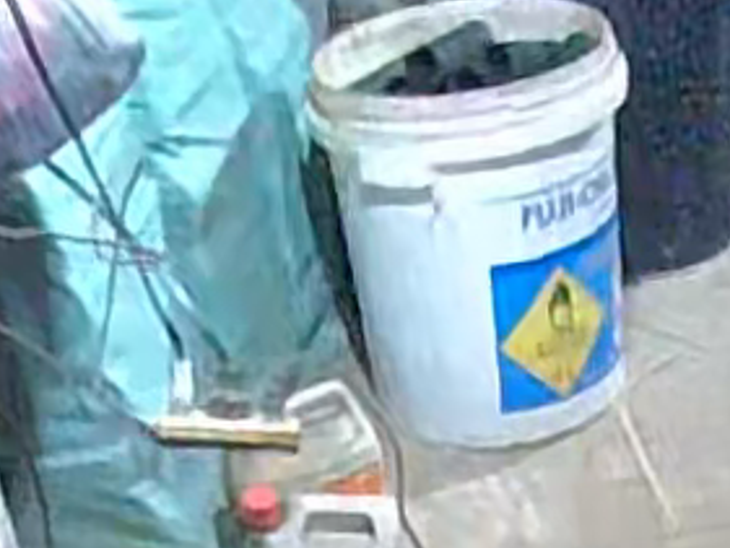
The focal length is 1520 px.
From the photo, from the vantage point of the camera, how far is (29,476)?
1596mm

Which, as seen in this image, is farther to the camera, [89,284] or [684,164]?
[684,164]

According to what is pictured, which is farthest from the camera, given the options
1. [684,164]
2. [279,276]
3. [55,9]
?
[684,164]

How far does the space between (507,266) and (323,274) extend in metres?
0.325

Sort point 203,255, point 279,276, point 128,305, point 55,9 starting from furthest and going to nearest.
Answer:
1. point 279,276
2. point 203,255
3. point 128,305
4. point 55,9

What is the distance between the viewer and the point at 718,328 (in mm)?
2241

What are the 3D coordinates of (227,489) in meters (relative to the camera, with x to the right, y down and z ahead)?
(-0.148, 0.232, 1.636)

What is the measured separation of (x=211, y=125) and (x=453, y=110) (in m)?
0.283

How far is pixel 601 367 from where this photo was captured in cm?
189.7

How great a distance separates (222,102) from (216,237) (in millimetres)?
166

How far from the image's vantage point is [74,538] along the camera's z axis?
5.355 ft

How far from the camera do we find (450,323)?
185.4 centimetres

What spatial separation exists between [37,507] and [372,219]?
53.2 cm

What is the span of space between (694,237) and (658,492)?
0.566 meters

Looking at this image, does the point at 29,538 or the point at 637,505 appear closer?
the point at 29,538

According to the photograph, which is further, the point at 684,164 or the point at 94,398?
the point at 684,164

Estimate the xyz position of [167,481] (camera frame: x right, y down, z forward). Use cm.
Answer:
(-21.3, 22.4, 164.2)

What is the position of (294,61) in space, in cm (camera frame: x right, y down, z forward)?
(-9.2, -27.9, 199.4)

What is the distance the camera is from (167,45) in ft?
5.730

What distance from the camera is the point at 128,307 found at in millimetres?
1580

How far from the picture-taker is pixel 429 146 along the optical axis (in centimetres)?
177.0

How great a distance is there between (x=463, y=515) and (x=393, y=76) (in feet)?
1.770

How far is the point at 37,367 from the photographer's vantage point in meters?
1.582
